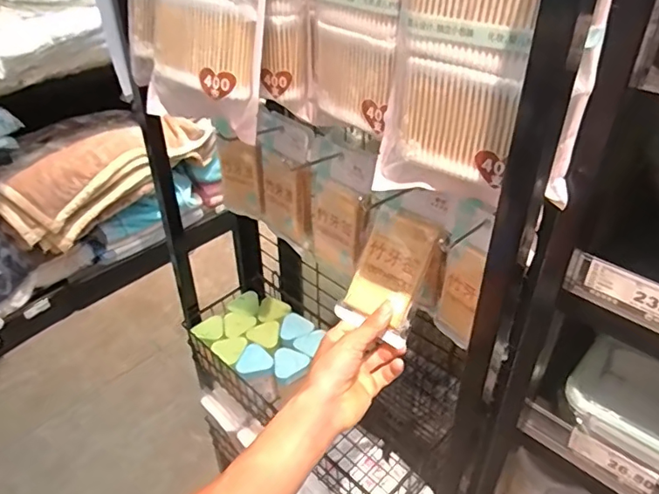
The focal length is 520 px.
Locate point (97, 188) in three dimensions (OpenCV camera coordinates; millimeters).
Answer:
(-777, -197, 1774)

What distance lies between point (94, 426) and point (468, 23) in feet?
5.42

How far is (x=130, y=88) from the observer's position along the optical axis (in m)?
0.61

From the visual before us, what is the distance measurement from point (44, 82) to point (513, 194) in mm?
1648

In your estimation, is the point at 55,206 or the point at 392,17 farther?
the point at 55,206

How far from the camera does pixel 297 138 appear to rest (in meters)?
0.61

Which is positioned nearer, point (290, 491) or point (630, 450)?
point (290, 491)

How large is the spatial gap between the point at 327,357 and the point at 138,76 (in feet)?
1.21

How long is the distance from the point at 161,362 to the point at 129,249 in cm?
48.1

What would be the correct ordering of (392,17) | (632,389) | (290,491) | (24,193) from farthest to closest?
1. (24,193)
2. (632,389)
3. (290,491)
4. (392,17)

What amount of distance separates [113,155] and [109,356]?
26.80 inches

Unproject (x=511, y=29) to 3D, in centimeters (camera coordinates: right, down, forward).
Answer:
(10.6, -12.8, 30.5)

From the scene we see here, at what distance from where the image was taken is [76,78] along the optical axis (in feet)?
5.43

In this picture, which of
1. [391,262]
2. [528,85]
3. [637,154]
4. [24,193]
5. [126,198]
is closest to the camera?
[528,85]

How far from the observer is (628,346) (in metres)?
0.66

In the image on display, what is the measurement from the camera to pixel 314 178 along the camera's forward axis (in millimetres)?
606

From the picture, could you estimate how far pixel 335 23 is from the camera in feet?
1.36

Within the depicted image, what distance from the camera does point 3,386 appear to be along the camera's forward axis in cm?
167.1

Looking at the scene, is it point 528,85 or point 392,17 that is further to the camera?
point 392,17

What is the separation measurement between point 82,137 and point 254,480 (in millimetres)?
1650

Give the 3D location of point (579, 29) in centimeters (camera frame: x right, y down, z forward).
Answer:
(12.4, -10.8, 25.8)

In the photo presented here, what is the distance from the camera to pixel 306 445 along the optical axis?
0.47 m

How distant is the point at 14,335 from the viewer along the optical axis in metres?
1.79
